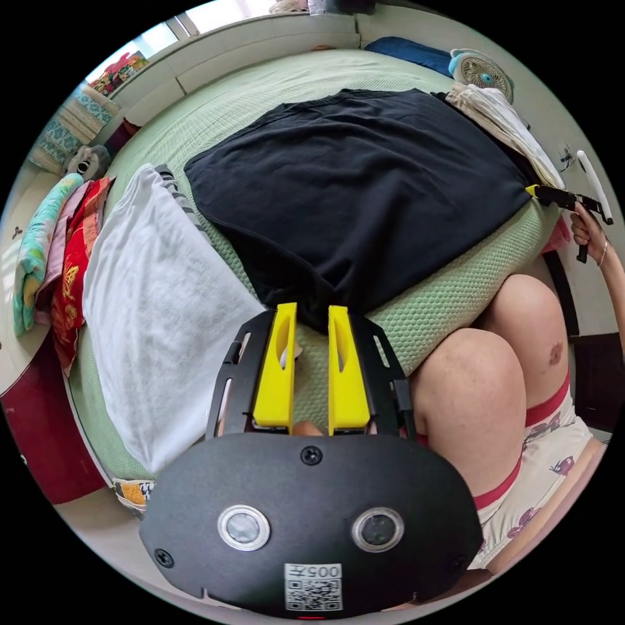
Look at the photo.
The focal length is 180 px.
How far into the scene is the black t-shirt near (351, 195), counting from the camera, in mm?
190 millimeters
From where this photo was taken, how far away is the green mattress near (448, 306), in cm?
18.2 centimeters
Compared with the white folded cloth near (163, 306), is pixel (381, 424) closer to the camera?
Yes
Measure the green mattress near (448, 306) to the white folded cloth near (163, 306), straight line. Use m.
0.316 meters
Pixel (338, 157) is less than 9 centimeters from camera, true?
No
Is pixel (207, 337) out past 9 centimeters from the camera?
Yes
